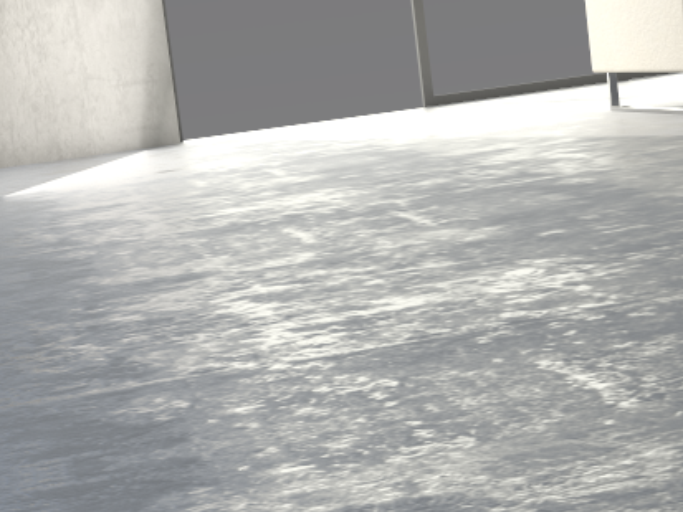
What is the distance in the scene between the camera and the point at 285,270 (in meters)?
2.72

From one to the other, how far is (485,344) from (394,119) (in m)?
4.79

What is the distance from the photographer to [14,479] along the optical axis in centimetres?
154

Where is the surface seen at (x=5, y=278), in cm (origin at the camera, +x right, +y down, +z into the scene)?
(-70, 5, 305)

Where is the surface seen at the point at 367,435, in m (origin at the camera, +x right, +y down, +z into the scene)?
(0.03, 0.19, 1.56)

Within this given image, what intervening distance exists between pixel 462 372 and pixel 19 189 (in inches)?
150

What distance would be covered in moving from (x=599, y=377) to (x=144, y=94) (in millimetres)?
5293

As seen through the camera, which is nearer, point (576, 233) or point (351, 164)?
point (576, 233)

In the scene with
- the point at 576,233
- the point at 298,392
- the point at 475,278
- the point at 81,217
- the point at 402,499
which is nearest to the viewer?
the point at 402,499

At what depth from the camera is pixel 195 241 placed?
3.26 m

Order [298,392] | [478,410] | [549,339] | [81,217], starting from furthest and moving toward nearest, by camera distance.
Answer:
[81,217]
[549,339]
[298,392]
[478,410]

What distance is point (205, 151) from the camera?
6.12m

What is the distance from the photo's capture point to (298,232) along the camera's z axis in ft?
10.6

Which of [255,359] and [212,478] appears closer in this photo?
[212,478]

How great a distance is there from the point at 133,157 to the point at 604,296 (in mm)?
4346

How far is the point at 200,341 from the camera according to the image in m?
2.15

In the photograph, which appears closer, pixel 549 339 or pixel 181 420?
pixel 181 420

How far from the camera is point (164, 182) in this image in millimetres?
4868

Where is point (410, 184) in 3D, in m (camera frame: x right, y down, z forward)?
(0.18, -0.19, 3.91)

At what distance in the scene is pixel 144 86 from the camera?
22.2ft

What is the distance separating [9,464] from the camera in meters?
1.60

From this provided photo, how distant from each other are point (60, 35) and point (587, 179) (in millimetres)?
3713

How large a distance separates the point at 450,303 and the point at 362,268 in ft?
1.42
